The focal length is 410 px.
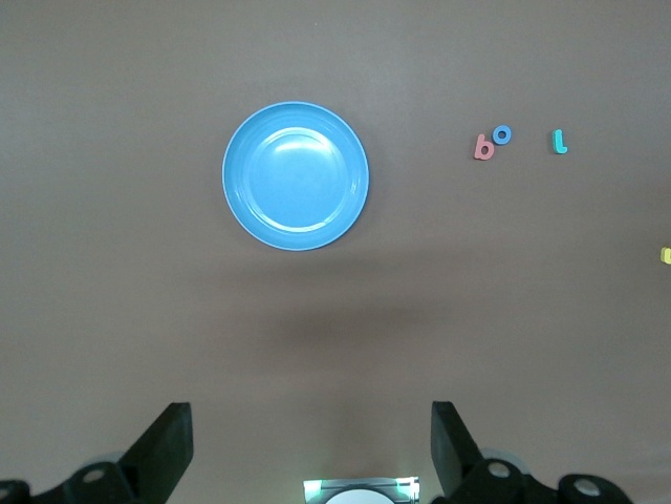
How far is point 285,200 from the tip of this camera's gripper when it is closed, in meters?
0.436

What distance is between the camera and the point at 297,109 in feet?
1.757

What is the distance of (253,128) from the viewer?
542 mm

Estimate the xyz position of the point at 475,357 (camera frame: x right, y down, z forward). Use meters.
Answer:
(0.211, 0.156, 0.625)

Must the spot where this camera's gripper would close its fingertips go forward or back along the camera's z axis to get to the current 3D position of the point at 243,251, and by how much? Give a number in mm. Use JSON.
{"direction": "forward", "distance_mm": 430}

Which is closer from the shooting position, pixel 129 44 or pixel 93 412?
pixel 129 44

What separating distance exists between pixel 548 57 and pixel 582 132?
11.1cm

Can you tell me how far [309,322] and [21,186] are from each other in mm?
459

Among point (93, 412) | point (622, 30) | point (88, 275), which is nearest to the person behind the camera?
point (622, 30)

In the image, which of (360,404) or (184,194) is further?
(360,404)

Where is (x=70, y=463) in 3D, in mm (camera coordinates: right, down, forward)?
(-452, 349, 680)

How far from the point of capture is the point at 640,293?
600 millimetres

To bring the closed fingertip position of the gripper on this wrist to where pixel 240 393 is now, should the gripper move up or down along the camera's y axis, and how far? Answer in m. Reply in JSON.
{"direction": "down", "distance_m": 0.155}

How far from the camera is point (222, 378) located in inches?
25.18

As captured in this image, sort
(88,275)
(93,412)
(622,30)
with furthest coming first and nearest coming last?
(93,412) → (88,275) → (622,30)

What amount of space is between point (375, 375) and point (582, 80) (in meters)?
0.507

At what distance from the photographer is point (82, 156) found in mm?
568

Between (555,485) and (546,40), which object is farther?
(555,485)

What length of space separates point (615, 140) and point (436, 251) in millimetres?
286

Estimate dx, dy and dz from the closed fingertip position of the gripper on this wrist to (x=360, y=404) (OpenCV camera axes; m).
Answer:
(0.044, 0.173, 0.482)

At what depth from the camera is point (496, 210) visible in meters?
0.577

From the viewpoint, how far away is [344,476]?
26.65 inches

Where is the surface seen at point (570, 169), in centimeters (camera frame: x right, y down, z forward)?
(32.4, -12.1, 56.3)

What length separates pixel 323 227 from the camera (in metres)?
0.575

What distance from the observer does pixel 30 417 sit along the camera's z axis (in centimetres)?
66.0

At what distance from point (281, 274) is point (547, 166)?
407 mm

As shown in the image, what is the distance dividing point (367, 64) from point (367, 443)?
1.881 ft
